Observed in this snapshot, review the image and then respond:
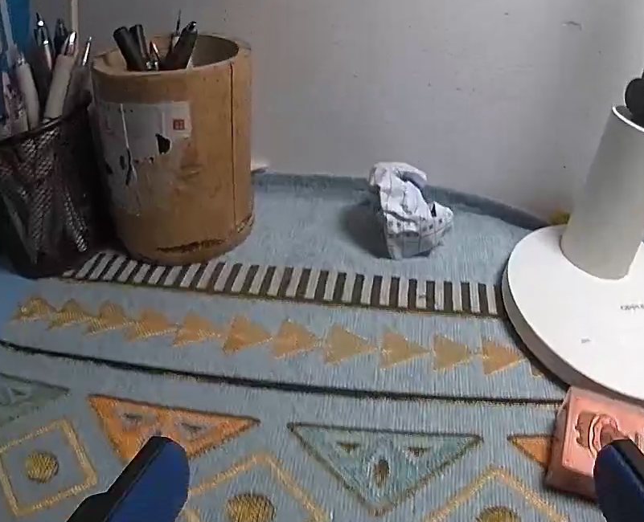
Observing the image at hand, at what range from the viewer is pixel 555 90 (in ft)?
0.951

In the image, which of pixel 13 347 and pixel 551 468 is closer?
pixel 551 468

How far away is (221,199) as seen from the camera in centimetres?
28.5

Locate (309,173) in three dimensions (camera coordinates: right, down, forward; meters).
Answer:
(-0.010, -0.064, 0.356)

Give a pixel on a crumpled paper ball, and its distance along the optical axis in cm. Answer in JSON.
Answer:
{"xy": [405, 210], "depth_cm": 29.0}

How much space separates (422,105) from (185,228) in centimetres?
17.1

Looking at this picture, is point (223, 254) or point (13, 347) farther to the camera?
point (223, 254)

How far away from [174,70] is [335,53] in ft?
0.375

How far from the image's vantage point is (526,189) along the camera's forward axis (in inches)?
13.20

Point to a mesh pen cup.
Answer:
(39,197)

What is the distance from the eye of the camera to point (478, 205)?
346mm

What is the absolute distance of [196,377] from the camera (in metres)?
0.230

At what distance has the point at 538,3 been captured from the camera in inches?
10.19

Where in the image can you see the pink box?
[600, 443]

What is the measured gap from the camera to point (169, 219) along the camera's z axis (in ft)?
0.910

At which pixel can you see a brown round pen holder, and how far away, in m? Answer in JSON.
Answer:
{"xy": [174, 149], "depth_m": 0.251}

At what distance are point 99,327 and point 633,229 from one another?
313mm

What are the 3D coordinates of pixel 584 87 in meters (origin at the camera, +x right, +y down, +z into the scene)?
(0.171, -0.121, 0.284)

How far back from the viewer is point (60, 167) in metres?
0.273

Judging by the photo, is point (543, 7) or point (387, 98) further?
point (387, 98)

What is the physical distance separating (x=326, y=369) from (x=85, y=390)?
12.2 cm
